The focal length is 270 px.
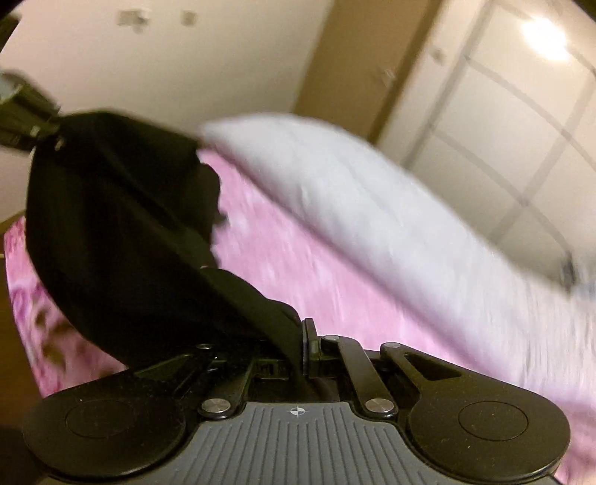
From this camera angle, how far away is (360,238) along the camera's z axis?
2.358 feet

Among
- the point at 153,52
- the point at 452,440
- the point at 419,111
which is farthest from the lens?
the point at 419,111

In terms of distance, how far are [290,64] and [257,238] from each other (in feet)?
5.792

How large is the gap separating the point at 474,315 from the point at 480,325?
31 millimetres

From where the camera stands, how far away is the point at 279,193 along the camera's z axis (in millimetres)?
841

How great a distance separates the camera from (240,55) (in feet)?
4.818

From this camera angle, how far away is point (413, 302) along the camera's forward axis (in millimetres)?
663

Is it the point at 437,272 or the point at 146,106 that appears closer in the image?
the point at 437,272

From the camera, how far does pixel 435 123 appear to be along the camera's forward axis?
1.481 meters

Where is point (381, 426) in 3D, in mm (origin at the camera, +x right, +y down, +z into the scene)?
(20, 37, 50)

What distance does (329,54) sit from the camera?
1.674 meters

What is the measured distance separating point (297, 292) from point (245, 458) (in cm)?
59.6

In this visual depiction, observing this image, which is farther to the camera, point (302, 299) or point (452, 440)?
point (302, 299)

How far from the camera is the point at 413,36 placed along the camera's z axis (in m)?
1.299

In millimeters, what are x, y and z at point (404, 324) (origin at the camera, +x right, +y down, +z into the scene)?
(290, 173, 647)

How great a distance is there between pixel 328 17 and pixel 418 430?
7.784 ft

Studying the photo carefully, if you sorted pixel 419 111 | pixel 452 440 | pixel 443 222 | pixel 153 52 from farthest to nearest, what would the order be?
pixel 419 111, pixel 153 52, pixel 443 222, pixel 452 440

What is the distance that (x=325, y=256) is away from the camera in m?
0.738

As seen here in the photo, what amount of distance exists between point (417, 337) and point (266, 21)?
195.3cm

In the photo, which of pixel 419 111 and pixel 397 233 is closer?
pixel 397 233

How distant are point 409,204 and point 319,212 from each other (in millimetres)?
281

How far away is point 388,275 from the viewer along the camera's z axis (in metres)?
0.689

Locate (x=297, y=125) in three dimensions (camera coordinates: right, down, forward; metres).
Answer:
(0.034, -0.481, 0.968)
